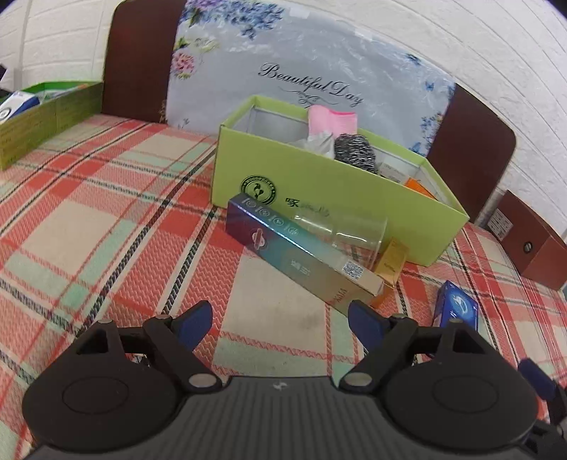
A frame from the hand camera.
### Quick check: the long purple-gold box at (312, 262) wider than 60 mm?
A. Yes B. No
B

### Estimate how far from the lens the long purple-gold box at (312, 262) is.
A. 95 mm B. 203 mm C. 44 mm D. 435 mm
B

